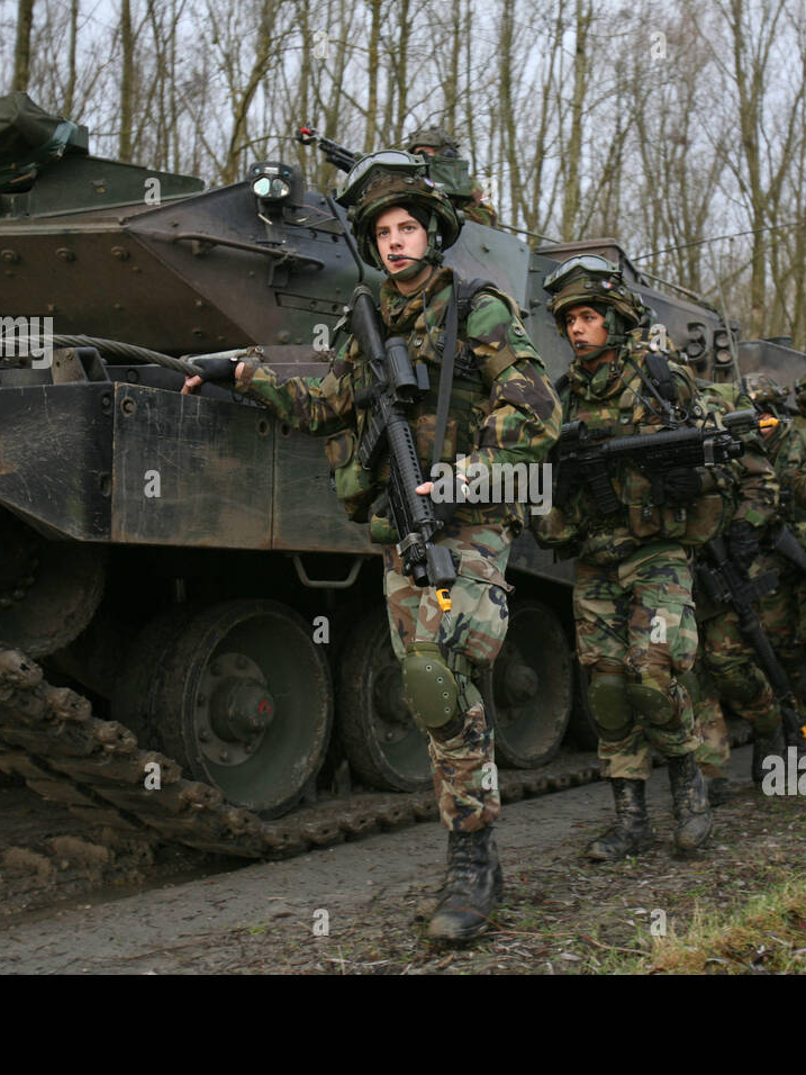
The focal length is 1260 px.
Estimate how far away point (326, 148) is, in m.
5.965
